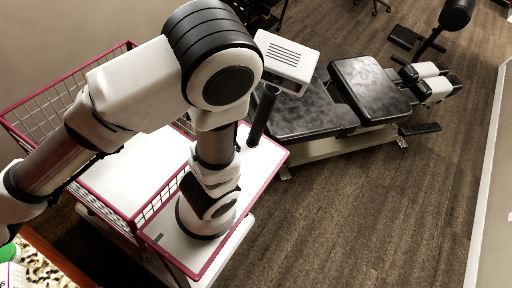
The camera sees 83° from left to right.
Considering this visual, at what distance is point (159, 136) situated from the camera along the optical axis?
4.463 feet

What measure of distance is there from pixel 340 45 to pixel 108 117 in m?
2.956

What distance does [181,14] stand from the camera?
12.51 inches

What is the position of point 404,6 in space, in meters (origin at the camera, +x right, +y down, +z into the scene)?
(1.854, -1.716, 3.631)

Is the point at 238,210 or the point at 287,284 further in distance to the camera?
the point at 287,284

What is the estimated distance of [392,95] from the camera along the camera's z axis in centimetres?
181.1

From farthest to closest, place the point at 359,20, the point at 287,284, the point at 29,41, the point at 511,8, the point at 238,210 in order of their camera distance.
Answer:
the point at 511,8 → the point at 359,20 → the point at 287,284 → the point at 29,41 → the point at 238,210

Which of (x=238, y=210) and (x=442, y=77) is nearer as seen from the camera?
(x=238, y=210)

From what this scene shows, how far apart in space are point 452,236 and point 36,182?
2381mm

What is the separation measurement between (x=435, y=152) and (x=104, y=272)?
249.4cm

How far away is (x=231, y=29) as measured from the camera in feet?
1.015

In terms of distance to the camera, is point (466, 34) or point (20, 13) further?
point (466, 34)

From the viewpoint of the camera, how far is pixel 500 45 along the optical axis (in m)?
3.601

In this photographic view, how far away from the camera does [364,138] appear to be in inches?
84.78

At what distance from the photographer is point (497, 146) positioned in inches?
95.41

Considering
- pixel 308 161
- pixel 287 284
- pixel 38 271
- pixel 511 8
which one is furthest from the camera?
pixel 511 8

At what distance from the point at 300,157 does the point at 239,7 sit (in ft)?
3.928

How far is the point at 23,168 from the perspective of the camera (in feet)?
1.177

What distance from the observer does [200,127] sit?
0.398 metres

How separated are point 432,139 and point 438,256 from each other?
3.306 feet

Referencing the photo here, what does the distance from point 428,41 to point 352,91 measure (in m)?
1.724

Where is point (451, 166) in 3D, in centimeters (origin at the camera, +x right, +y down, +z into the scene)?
(157.7, 18.2, 234.7)

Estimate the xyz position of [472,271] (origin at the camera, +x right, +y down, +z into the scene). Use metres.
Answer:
(1.359, 0.800, 1.826)
